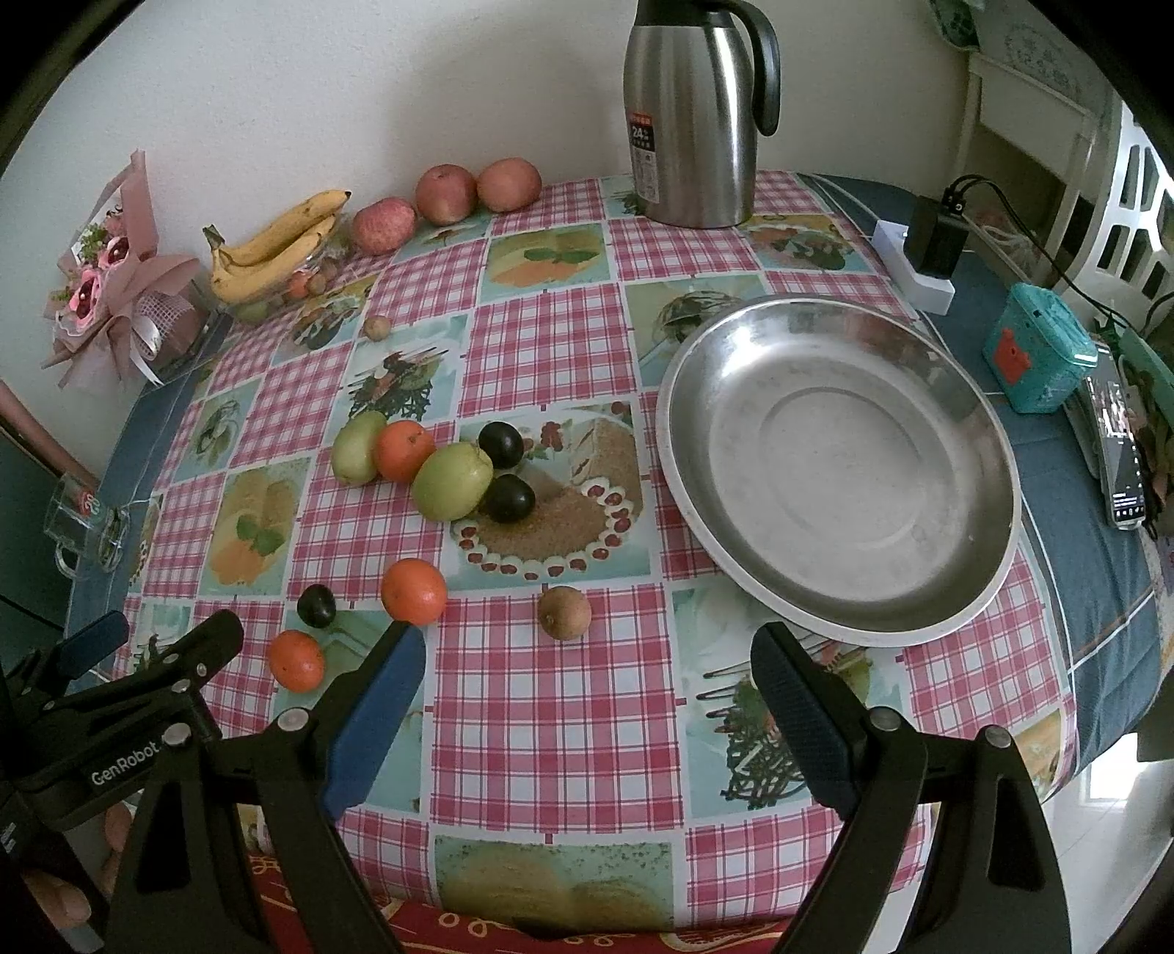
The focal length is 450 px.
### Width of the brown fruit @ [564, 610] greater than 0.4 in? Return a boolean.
true

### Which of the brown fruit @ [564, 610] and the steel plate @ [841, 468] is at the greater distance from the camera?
the steel plate

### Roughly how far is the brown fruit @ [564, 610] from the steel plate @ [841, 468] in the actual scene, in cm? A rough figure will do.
About 18 cm.

